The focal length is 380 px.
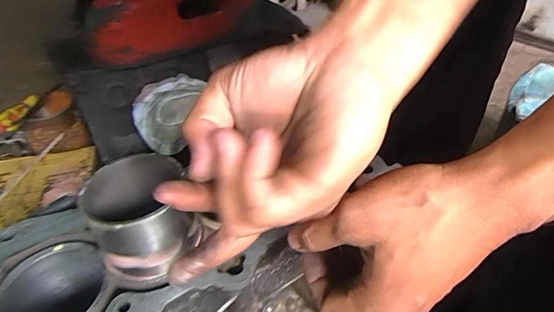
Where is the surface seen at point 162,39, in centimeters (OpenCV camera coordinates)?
(-17.7, -18.1, 58.5)

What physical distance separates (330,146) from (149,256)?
0.174 m

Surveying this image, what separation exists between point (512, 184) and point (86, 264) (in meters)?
0.329

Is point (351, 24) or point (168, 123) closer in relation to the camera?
point (351, 24)

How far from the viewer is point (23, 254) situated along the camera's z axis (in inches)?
12.28

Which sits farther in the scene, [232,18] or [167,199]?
[232,18]

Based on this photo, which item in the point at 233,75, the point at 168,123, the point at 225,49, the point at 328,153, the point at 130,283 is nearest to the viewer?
the point at 328,153

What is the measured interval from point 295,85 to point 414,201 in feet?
0.266

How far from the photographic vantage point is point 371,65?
0.592 ft

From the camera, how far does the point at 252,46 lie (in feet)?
2.204

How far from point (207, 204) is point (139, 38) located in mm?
443

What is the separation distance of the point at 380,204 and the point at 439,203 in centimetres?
2.7

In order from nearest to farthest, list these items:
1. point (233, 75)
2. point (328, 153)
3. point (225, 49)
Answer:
point (328, 153), point (233, 75), point (225, 49)

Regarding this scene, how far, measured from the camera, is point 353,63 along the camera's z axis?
0.179m

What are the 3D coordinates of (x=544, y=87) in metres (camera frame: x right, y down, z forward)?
(0.482, -0.123, 0.688)

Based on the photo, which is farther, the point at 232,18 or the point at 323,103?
the point at 232,18

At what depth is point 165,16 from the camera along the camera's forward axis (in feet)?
1.878

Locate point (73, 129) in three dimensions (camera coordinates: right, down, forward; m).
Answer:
(-0.363, -0.047, 0.669)

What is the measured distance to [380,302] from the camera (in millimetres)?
198

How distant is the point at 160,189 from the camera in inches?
7.78

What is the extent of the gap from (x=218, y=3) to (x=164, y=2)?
8.1cm

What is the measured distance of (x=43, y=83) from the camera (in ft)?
3.958

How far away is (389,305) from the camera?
0.197 metres
